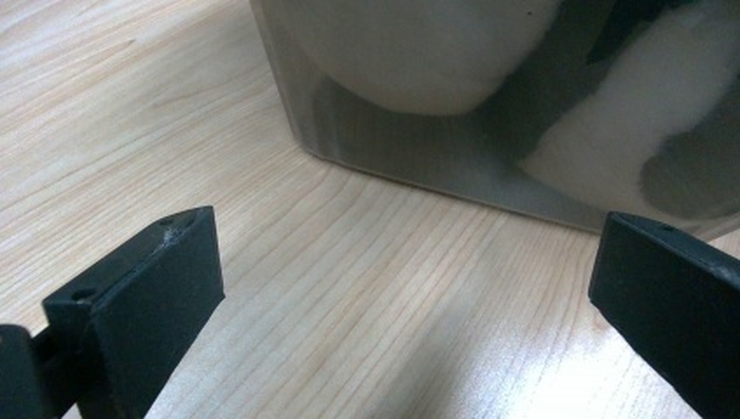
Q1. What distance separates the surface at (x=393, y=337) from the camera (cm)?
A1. 14.0 centimetres from the camera.

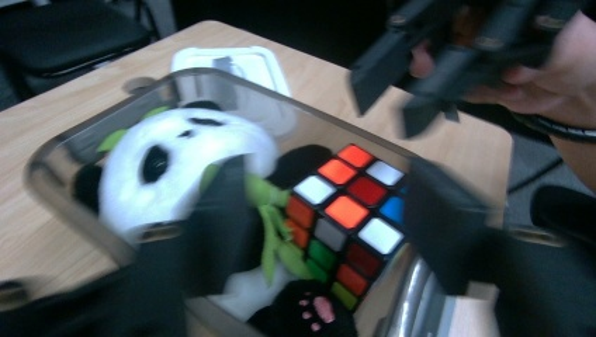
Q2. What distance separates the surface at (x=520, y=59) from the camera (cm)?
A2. 13.3 centimetres from the camera.

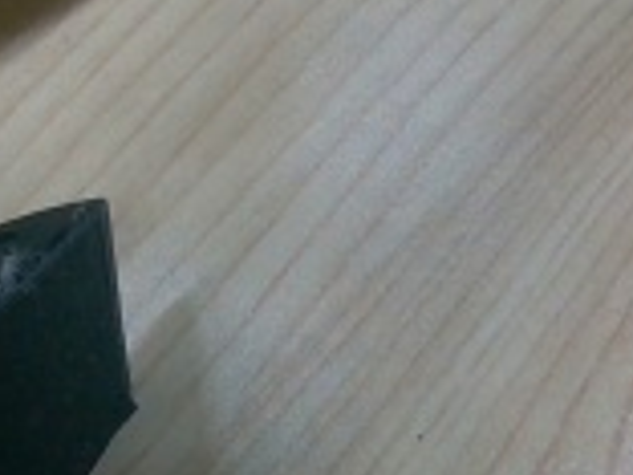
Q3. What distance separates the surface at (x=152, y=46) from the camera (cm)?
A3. 12.1 centimetres from the camera.

